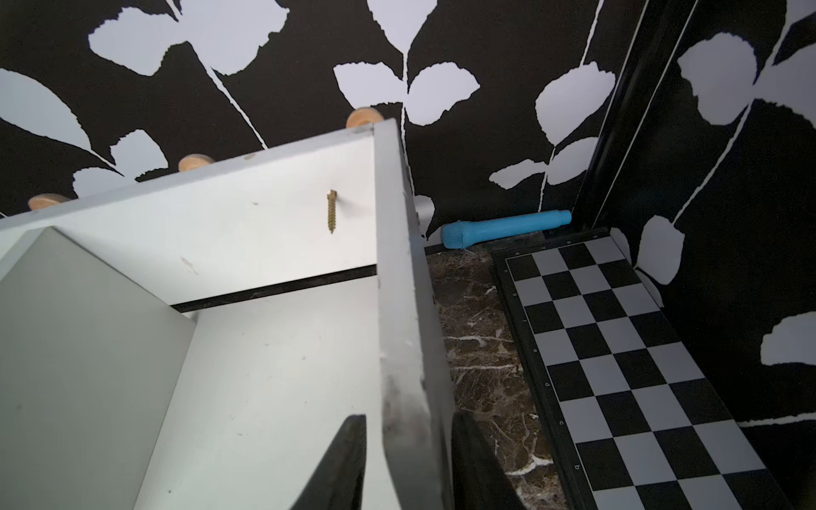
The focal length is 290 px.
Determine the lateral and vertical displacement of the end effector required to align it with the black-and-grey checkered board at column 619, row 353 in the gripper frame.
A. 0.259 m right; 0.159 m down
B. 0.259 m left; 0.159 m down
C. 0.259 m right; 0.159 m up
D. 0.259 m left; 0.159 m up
A

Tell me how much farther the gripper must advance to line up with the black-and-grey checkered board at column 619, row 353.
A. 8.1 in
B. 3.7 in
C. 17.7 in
A

